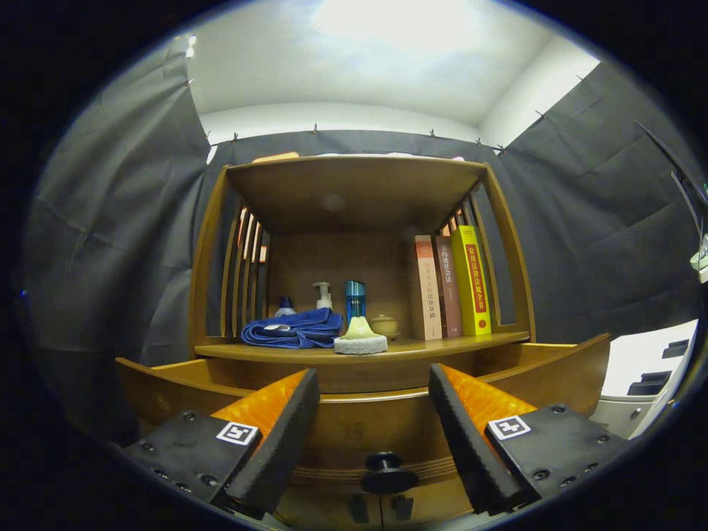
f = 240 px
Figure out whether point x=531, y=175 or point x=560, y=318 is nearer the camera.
point x=560, y=318

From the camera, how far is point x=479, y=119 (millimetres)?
1485

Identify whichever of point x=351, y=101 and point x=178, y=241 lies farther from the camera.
point x=351, y=101

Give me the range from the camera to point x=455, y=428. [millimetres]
74

